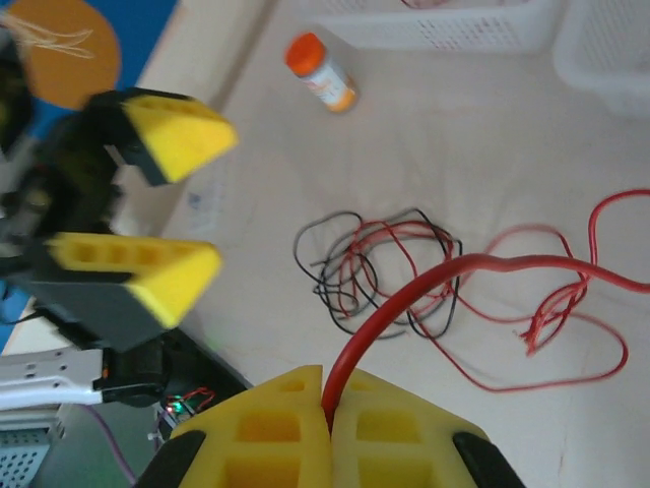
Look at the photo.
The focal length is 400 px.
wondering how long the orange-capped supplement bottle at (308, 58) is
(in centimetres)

11.6 cm

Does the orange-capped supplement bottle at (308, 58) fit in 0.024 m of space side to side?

no

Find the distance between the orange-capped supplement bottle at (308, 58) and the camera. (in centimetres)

49.0 cm

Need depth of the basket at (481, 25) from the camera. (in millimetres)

400 mm

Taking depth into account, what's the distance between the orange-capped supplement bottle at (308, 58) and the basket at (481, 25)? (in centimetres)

20.1 cm

